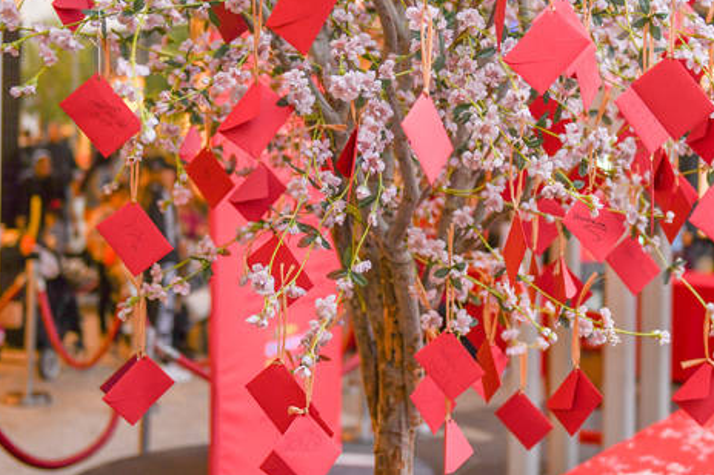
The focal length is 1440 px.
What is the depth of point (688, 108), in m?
1.984
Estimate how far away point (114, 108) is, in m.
1.979
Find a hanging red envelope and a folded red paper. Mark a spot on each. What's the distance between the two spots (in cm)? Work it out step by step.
Hanging red envelope: at (303, 6), depth ≈ 191.0 cm
Folded red paper: at (100, 114), depth ≈ 198.4 cm
Offset across the image ≈ 32.0 cm
Depth offset = 198.4 - 191.0 = 7.4 cm
Total distance = √(offset across the image² + depth offset²) = √(32.0² + 7.4²) = 32.8 cm
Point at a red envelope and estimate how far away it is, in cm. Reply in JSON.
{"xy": [548, 46], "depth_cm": 196.8}
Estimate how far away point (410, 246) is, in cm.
247.3
